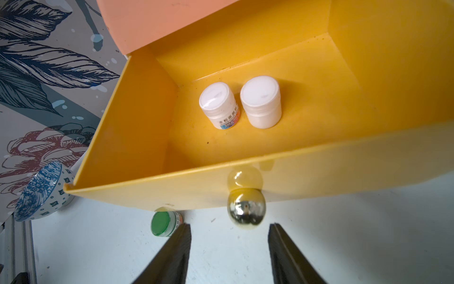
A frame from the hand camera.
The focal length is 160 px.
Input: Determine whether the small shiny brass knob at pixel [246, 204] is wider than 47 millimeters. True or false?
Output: False
